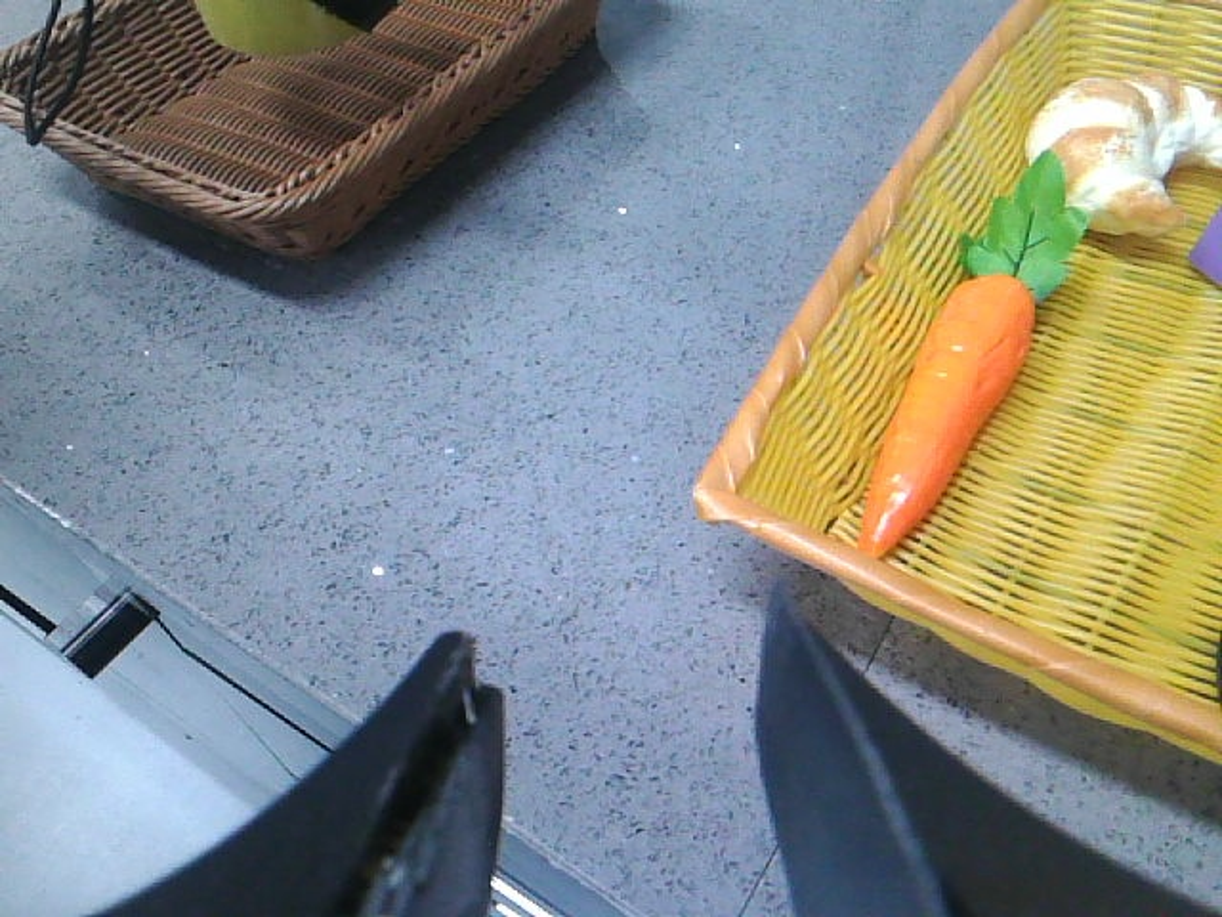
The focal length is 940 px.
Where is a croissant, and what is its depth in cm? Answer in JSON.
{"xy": [1117, 144], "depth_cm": 41.8}
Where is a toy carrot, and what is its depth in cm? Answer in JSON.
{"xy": [949, 392], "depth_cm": 35.9}
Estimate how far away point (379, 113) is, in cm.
55.5
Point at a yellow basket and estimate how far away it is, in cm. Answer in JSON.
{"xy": [821, 287], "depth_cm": 36.3}
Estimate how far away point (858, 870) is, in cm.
8.0
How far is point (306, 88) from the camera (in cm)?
58.2
